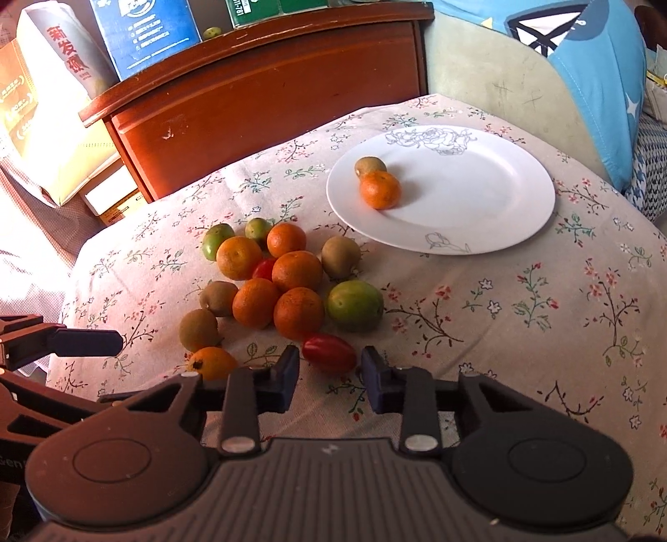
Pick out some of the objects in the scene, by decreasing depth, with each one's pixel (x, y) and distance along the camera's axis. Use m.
- green fruit: [209, 33]; 0.344 m
- brown kiwi: [363, 165]; 0.255 m
- green fruit: [217, 234]; 0.243 m
- green fruit: [258, 229]; 0.240 m
- white plate: [466, 191]; 0.239 m
- red tomato: [263, 269]; 0.212 m
- brown kiwi: [339, 254]; 0.202 m
- brown kiwi: [217, 297]; 0.198 m
- brown kiwi: [198, 328]; 0.181 m
- green fruit: [356, 305]; 0.170 m
- red tomato: [329, 354]; 0.159 m

